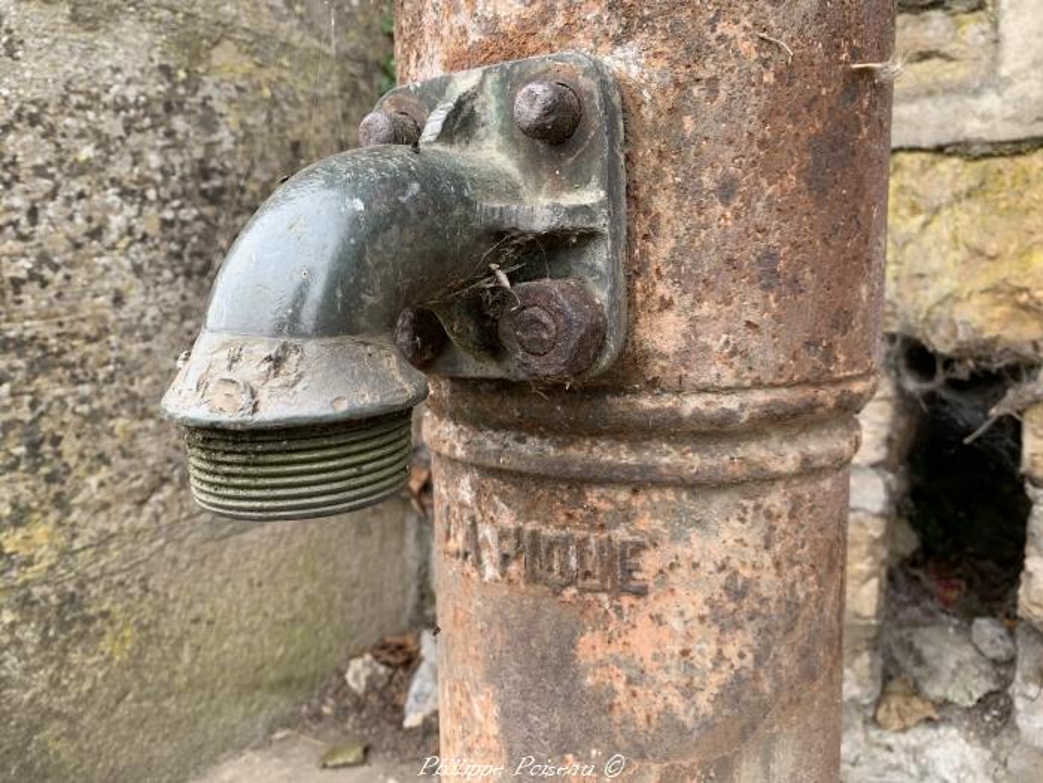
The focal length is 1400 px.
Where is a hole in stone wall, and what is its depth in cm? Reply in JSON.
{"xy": [964, 482], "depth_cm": 77.8}
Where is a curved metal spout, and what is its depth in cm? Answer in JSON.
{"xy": [327, 331], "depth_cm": 31.5}
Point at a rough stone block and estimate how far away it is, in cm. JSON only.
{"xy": [943, 662], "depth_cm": 66.1}
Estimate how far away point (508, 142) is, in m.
0.362
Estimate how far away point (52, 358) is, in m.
0.541
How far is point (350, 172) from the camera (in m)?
0.327
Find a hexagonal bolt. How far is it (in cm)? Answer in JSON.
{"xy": [553, 328], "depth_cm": 34.9}
